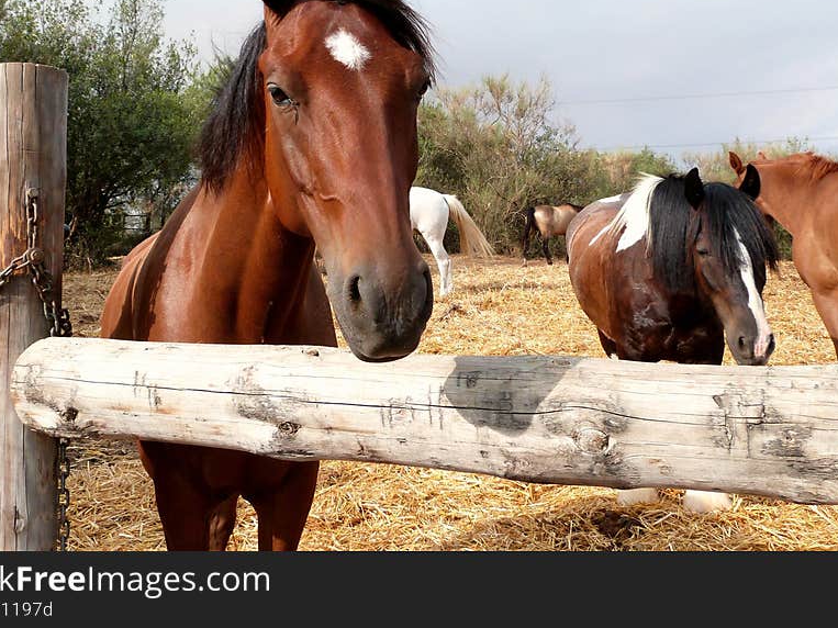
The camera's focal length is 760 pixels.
Looking at this photo, what's the depth of the bay horse at pixel (286,205)?
=> Approx. 1.32 m.
Tell me the distance from the viewpoint to the weathered wooden fence post.
=> Approx. 1.31 m.
How far away does the black and white pinto horse at pixel (674,278) sit from the point where this was shot?
=> Approx. 2.80 m.
For this image, determine the depth of the metal chain.
=> Approx. 1.36 m.
